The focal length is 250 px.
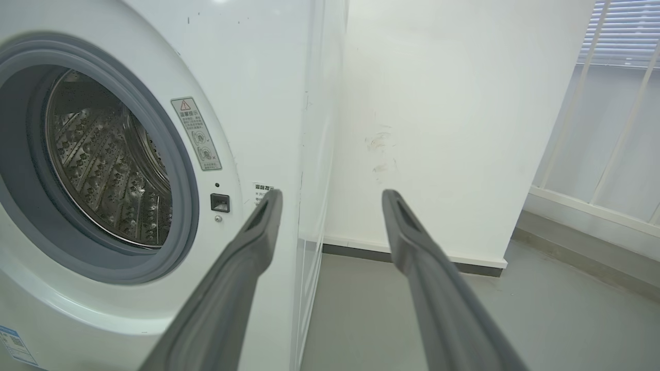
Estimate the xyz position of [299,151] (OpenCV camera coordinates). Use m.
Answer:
(-0.030, -0.032, 0.257)

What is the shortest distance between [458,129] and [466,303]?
0.877 m

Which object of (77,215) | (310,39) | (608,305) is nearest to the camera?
(310,39)

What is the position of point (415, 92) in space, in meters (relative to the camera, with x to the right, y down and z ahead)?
(0.278, -0.290, 0.807)

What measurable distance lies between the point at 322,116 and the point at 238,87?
0.480ft

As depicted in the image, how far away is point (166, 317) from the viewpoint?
0.390m

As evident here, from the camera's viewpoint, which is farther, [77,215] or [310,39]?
[77,215]

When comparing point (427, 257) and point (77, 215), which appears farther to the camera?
point (77, 215)

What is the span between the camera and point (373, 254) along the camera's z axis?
1007 mm

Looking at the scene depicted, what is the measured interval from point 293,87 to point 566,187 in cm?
154.9

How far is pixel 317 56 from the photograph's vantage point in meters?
0.257

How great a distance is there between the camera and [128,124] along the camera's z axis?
63.9 cm

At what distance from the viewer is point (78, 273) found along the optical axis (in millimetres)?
382

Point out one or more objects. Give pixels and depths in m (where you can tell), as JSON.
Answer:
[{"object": "blinded window", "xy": [619, 31]}, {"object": "white wall", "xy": [438, 103], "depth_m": 0.808}]

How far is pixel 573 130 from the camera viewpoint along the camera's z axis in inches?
45.39

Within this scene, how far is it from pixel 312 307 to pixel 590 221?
137.6 cm

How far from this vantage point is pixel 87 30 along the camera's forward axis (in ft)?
0.829

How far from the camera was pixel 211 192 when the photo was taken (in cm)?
30.6
